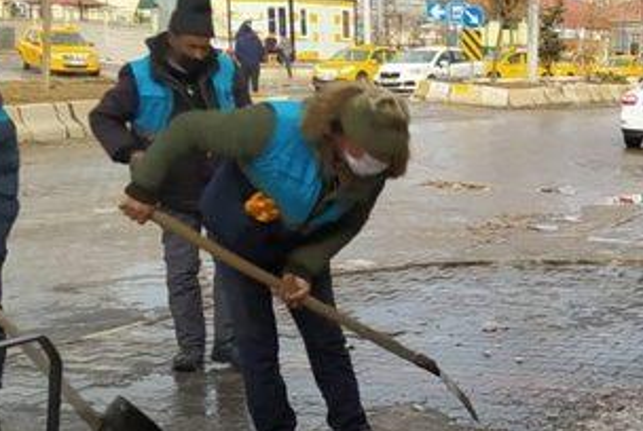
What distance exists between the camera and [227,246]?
178 inches

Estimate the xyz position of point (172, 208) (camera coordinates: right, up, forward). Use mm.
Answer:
(-703, 33, 5928)

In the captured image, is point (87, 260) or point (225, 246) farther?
point (87, 260)

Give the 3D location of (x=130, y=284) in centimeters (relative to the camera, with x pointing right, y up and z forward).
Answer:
(-133, -48, 871)

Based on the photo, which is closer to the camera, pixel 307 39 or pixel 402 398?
pixel 402 398

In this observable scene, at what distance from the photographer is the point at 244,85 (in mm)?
6128

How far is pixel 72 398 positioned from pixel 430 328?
345cm

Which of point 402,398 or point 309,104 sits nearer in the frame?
point 309,104

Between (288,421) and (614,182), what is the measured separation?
11068 mm

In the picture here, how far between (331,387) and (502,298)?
3.45 metres

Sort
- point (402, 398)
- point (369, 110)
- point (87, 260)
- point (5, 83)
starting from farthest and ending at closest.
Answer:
point (5, 83)
point (87, 260)
point (402, 398)
point (369, 110)

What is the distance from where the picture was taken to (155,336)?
23.1 feet

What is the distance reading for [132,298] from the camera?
818cm

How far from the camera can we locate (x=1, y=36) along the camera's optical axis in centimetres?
5519

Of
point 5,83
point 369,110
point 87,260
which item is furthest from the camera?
point 5,83

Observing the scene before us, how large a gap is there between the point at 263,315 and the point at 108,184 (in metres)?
10.00

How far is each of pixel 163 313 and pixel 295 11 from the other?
145 feet

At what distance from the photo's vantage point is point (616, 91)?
1372 inches

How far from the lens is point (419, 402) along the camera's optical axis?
5563 millimetres

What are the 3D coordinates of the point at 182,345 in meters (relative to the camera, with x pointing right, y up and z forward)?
(-0.69, -0.65, 6.21)

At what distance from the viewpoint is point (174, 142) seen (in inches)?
168

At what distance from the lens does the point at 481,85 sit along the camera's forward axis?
30285 millimetres

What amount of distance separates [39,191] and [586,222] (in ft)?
20.0
